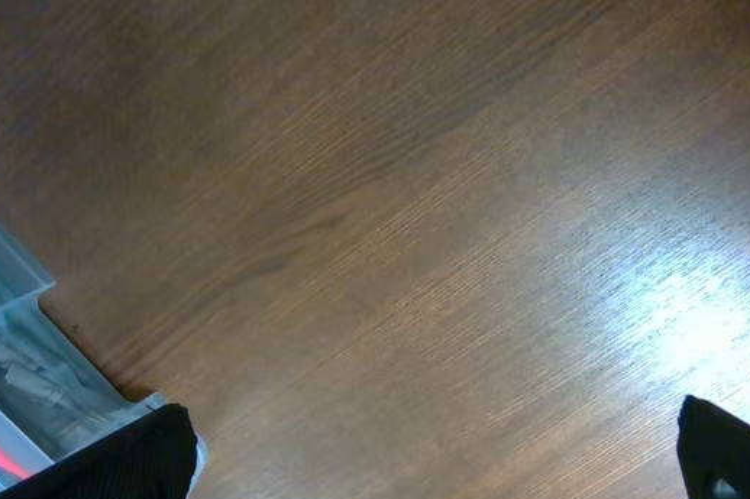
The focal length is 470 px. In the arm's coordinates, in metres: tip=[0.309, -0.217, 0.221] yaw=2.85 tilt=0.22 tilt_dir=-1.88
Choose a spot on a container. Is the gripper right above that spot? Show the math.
Container: pixel (0, 333)
Spot straight below the gripper: (417, 239)
Gap right in the image ≈ -0.291 m
Gap up in the image ≈ -0.066 m
Image right, in the arm's axes = (cos(yaw), sin(yaw)) = (cos(2.85), sin(2.85)) = (-0.958, 0.287)
Image up, in the arm's axes = (-sin(yaw), cos(yaw)) = (-0.287, -0.958)
Move = gap right × image right + gap up × image up = -0.291 × (-0.958, 0.287) + (-0.066) × (-0.287, -0.958) = (0.298, -0.020) m
Target = tip + move = (0.309, -0.217) + (0.298, -0.020) = (0.607, -0.237) m
Distance to move = √(0.298² + (-0.020)²) = 0.299 m
Lined up (within 0.02 m)? 0.299 ≥ 0.02, so no
